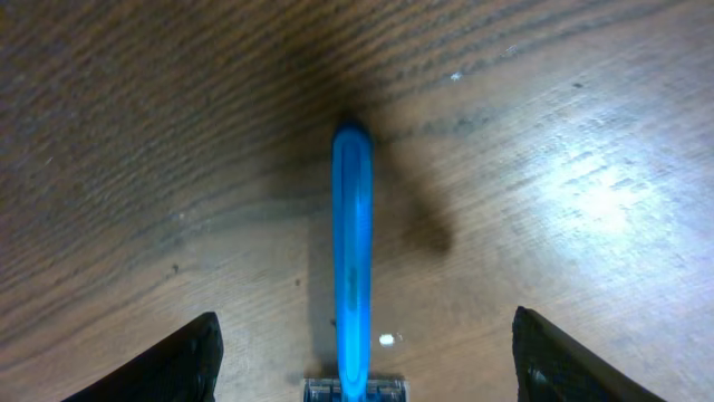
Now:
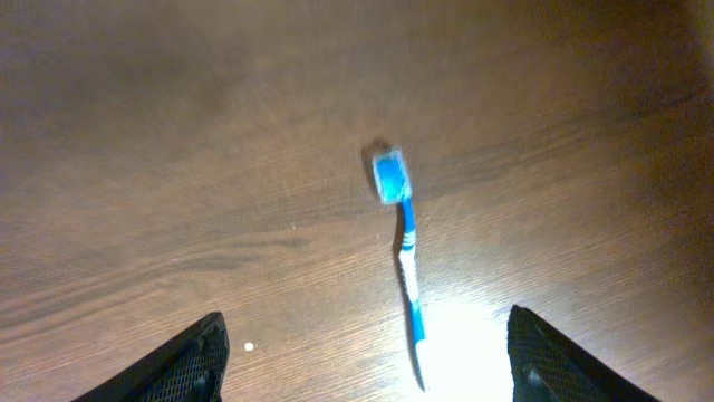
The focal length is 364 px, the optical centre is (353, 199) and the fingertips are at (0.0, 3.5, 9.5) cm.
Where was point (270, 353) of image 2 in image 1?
[429, 343]
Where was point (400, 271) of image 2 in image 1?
out of view
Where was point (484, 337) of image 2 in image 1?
out of view
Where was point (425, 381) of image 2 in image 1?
out of view
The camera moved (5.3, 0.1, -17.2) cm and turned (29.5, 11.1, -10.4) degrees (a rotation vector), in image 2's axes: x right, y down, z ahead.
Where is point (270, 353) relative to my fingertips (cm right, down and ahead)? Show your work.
In image 1: (429, 343)
Lens distortion: small
With the camera's turn undone = (429, 343) rotated by (-29.5, -11.1, 10.4) degrees = (313, 654)
Parallax in y = 654 − 353 = 301 px
Pixels from centre = 654 − 199 = 455 px
Depth = (focal length × move down − pixels from centre × move ahead) / parallax = (364 × 0.1 − 455 × (-17.2)) / 301 = (36.4 − (-7826)) / 301 = 7862.4 / 301 = 26.1 cm
Right of the camera = (x − centre x) × depth / focal length = (270 − 353) × 26.1 / 364 = -6.0 cm
Down from the camera = (y − centre y) × depth / focal length = (353 − 199) × 26.1 / 364 = 11.0 cm
From the fingertips = (right, down, depth) − fingertips = (-6.0, 11.0, 26.1) − (0.0, 3.5, 9.5) = (-6.0, 7.5, 16.6) cm
Is that point where the fingertips would close? no
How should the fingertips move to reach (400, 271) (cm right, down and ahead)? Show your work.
In image 1: out of view, so can't triangulate
Depth ≈ 27.8 cm
Right of the camera = (x − centre x) × depth / focal length = (400 − 353) × 27.8 / 364 = 3.6 cm
Down from the camera = (y − centre y) × depth / focal length = (271 − 199) × 27.8 / 364 = 5.5 cm
From the fingertips = (right, down, depth) − fingertips = (3.6, 5.5, 27.8) − (0.0, 3.5, 9.5) = (3.6, 2.0, 18.3) cm
Is that point where the fingertips would close? no
